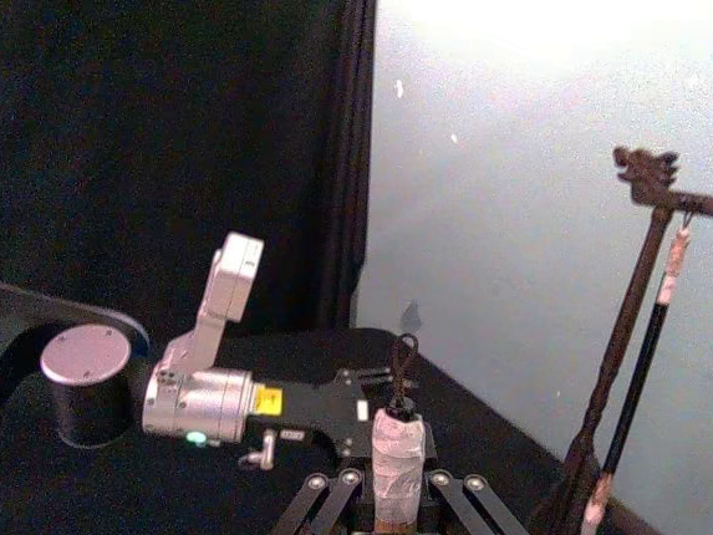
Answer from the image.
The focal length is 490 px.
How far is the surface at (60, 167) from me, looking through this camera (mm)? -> 764 millimeters
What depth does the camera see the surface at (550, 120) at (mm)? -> 605 millimeters
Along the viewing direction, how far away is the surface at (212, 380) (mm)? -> 385 millimeters
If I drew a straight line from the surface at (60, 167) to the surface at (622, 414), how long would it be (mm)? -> 815 millimeters
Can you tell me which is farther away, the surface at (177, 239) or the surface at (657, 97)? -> the surface at (177, 239)
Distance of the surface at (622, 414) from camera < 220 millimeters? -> nope
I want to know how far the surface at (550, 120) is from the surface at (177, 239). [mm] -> 640 millimeters
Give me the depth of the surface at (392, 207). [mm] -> 937 millimeters
